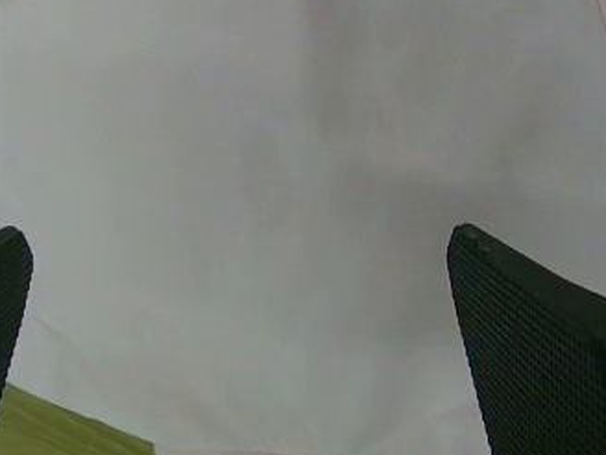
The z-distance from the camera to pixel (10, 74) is 0.286 meters.
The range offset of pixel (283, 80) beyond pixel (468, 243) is 0.106 meters.
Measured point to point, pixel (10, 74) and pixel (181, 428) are 0.161 meters apart.
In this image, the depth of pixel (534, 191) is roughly 0.228 meters.
